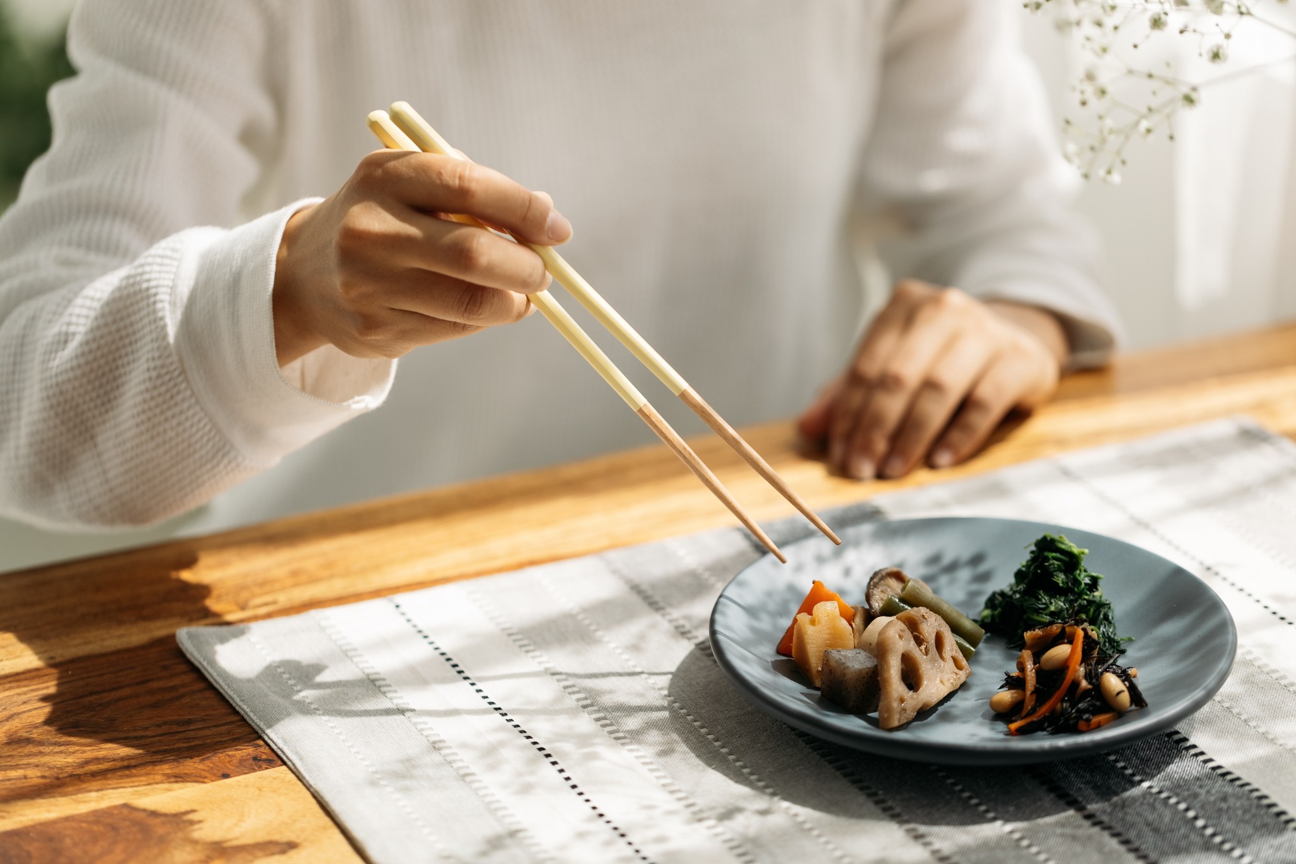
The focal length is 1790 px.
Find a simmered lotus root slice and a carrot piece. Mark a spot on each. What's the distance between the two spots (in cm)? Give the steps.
Simmered lotus root slice: at (916, 665), depth ≈ 71.4 cm
Carrot piece: at (1060, 690), depth ≈ 69.5 cm
Offset across the image ≈ 5.4 cm
Depth offset = 71.4 − 69.5 = 1.9 cm
Straight-line distance = √(offset across the image² + depth offset²) = √(5.4² + 1.9²) = 5.7 cm
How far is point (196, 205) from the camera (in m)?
1.04
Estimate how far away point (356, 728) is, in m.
0.75
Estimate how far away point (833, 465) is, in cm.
102.9
